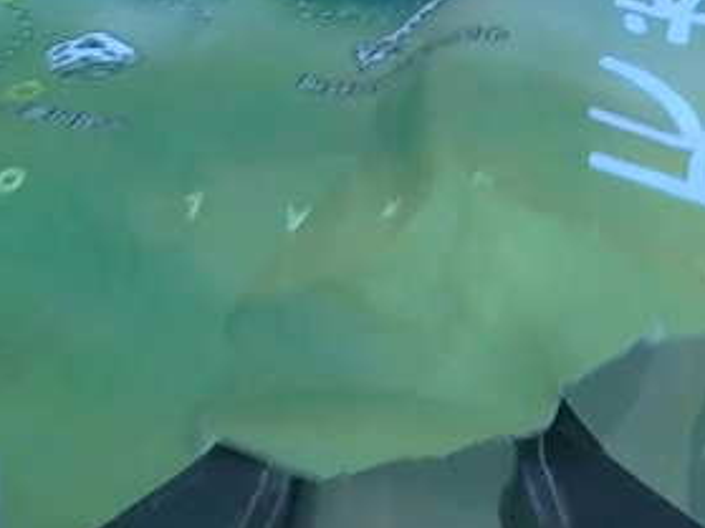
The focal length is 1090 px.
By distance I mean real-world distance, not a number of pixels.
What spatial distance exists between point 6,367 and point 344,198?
0.04 meters

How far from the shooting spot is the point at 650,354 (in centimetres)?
11.0

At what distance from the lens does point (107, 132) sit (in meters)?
0.15

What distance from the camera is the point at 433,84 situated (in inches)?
5.45

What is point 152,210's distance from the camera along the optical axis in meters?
0.14

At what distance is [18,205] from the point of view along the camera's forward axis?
0.475 feet

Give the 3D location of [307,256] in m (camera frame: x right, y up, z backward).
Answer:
(-0.005, 0.001, -0.129)

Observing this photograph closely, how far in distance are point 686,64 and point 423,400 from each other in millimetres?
66

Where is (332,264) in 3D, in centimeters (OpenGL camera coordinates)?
(-0.2, 0.0, -12.5)

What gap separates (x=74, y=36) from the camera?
6.90 inches

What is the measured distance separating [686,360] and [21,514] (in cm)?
7.2

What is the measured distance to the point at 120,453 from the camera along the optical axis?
4.68 inches

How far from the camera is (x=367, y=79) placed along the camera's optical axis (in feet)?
0.52

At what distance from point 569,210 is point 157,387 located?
0.164ft

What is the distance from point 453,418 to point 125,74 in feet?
0.28

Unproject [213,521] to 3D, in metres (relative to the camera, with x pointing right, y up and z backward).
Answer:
(-0.012, -0.022, -0.093)

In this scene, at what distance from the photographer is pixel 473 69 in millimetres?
140
